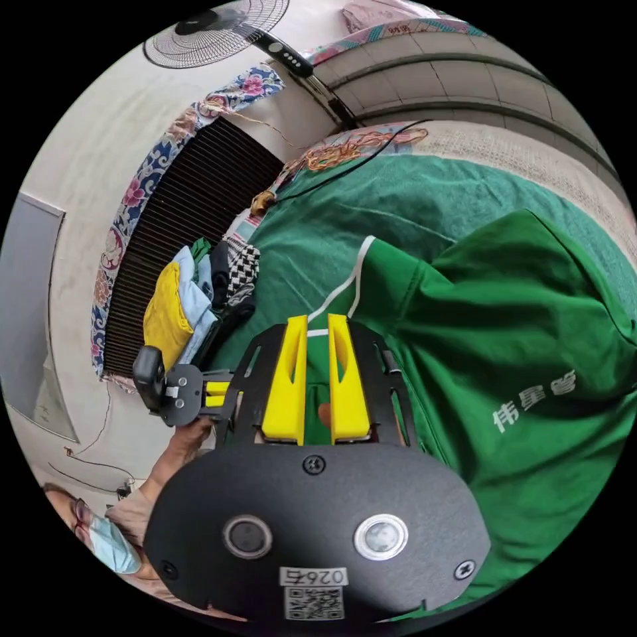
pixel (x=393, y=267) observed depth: 21.5cm
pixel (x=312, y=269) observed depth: 39.3cm
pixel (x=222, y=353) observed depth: 54.5cm
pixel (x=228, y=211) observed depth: 76.7cm
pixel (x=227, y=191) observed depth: 71.5cm
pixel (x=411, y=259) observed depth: 20.8cm
